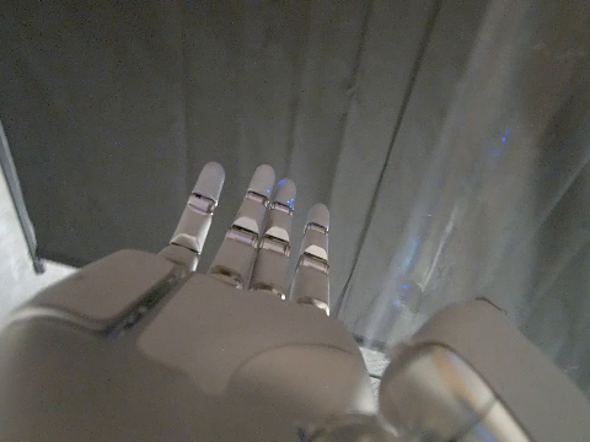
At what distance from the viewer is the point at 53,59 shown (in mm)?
486

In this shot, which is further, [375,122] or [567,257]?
[567,257]

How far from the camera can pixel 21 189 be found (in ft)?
1.998

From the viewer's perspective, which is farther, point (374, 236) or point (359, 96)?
point (374, 236)

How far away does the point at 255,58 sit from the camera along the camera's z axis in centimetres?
44.8

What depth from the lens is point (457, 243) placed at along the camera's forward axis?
53.6 cm

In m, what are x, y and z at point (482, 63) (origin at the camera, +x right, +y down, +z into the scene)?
(0.276, -0.215, 0.418)

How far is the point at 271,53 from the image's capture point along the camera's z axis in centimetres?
44.3

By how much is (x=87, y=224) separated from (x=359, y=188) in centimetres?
61.6

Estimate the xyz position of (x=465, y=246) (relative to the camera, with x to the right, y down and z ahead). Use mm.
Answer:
(329, 46, 536)

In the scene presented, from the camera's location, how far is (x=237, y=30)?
43.6 cm

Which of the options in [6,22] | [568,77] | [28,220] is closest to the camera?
[568,77]

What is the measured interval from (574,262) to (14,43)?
108.9 cm

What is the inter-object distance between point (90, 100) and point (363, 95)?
1.626ft

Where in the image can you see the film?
(505,184)

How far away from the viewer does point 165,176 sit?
551 mm

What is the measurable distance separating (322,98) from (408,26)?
0.149 m

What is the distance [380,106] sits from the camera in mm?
455
